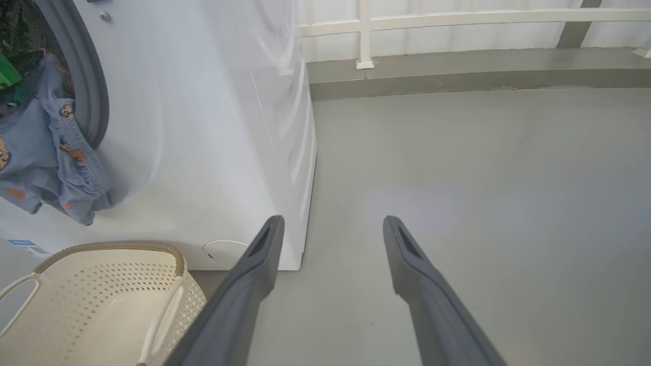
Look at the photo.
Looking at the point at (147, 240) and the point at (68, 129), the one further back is the point at (147, 240).
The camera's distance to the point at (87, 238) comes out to 39 cm.
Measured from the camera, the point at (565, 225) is 42 cm away.
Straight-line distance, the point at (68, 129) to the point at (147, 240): 20 cm.
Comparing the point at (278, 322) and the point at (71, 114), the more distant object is the point at (278, 322).
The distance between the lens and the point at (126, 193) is 31 cm.
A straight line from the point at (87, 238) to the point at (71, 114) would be 25 cm long.
